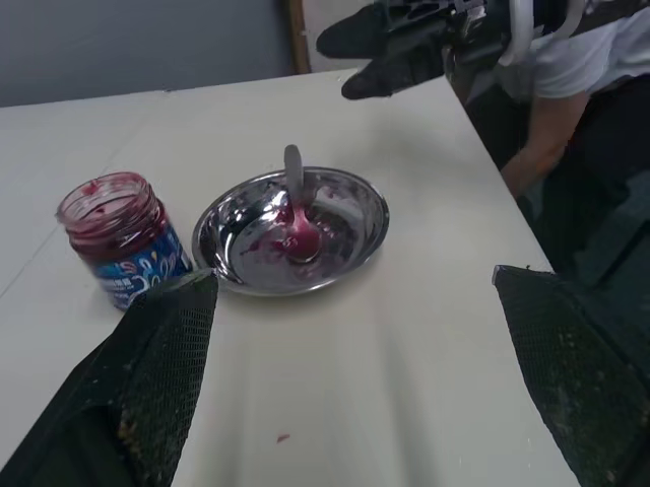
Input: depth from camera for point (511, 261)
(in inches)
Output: Depth: 11in.
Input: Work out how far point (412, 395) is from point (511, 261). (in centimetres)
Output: Looks like 12cm.
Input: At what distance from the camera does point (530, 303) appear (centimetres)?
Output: Roughly 9cm from the viewpoint.
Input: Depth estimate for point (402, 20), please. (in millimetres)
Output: It's 244mm away.
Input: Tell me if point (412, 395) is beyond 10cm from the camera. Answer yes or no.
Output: Yes
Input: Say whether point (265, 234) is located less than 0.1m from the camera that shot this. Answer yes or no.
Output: No
